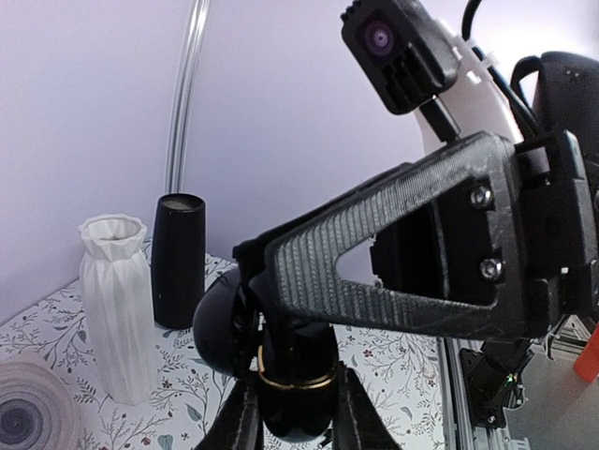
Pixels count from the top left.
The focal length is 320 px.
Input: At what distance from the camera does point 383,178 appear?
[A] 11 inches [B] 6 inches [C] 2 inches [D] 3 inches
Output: [D] 3 inches
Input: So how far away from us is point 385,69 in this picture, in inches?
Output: 5 inches.
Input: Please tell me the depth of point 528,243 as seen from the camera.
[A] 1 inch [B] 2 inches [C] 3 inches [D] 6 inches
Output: [C] 3 inches
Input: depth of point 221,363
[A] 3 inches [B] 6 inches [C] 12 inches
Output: [A] 3 inches
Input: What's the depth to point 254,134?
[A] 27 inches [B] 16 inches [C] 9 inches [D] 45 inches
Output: [A] 27 inches
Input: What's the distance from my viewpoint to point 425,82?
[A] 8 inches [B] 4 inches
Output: [B] 4 inches
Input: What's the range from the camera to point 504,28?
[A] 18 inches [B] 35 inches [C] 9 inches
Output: [A] 18 inches
